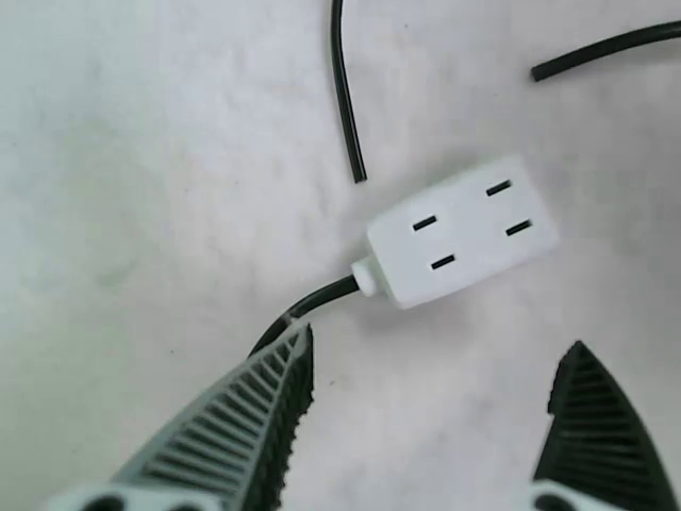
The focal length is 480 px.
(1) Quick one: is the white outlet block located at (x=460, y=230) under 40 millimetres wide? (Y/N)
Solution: Y
